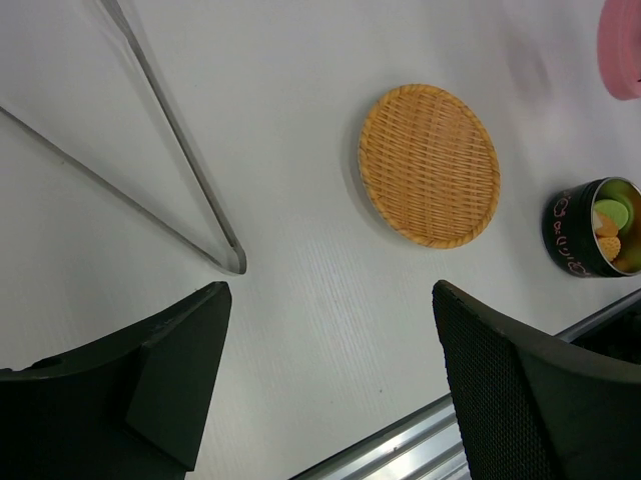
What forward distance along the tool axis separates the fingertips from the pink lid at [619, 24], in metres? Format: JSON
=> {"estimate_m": 0.331}
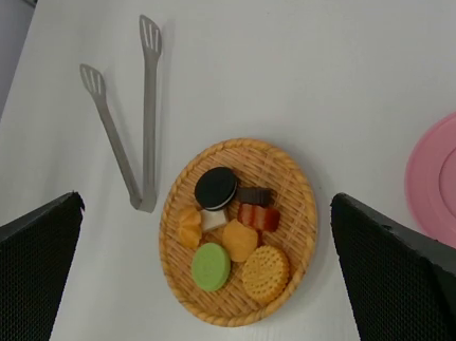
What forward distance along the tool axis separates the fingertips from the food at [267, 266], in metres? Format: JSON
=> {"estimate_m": 0.067}
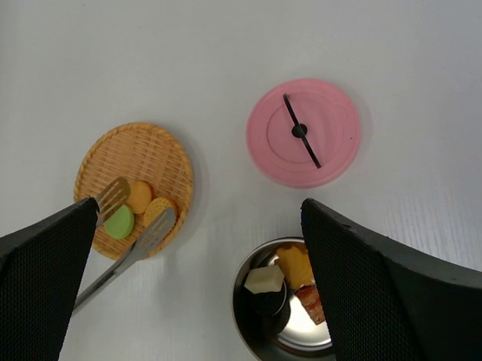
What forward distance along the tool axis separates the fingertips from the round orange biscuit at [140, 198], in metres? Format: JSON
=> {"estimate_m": 0.156}
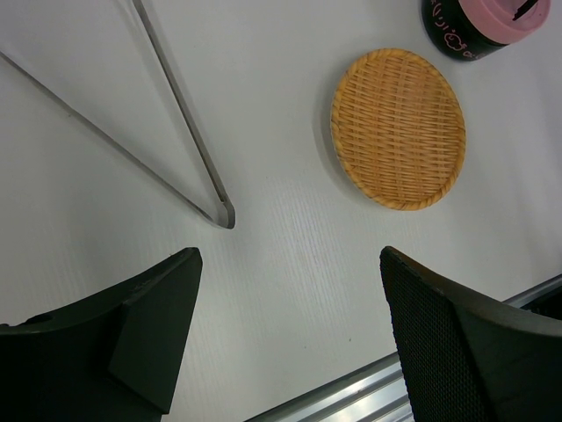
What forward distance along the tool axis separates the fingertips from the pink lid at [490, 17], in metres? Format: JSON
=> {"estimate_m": 0.306}
